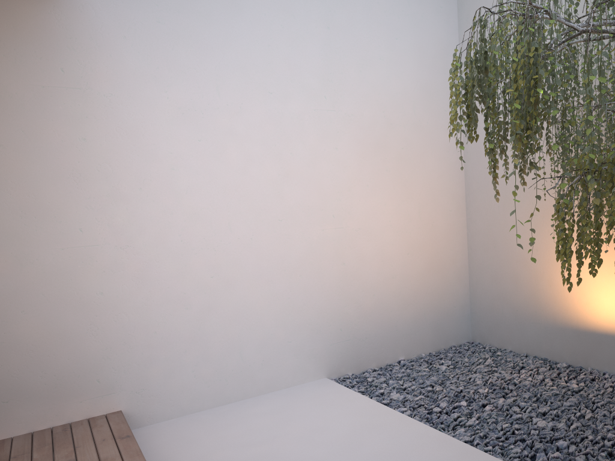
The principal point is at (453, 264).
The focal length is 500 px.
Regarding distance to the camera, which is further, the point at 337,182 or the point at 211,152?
the point at 337,182

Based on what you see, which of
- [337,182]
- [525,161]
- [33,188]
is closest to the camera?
[525,161]

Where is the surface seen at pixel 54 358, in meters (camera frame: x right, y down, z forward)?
(-2.18, 0.52, 2.80)

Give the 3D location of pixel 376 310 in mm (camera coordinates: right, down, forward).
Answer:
(-588, 368, 4094)

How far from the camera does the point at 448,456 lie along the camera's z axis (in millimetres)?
2454

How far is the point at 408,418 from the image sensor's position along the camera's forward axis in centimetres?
296

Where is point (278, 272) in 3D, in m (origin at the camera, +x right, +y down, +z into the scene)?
(-1.21, 0.06, 3.57)

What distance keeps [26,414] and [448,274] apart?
9.82ft

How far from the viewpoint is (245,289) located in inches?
135

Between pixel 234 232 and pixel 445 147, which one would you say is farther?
pixel 445 147

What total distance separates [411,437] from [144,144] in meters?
2.36

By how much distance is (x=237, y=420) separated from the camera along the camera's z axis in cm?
310

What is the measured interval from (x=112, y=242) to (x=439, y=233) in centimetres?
241

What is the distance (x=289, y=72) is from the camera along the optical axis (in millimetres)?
3557

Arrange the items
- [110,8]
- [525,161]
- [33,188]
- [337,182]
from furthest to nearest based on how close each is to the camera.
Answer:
[337,182], [110,8], [33,188], [525,161]

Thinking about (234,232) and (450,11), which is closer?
(234,232)

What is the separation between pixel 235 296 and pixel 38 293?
103 cm

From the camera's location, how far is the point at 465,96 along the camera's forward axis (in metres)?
2.22

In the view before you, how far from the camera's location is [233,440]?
2799mm

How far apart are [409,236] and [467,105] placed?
84.0 inches

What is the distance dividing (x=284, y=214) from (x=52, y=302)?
140 cm

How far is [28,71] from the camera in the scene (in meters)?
2.68

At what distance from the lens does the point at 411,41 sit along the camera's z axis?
419cm
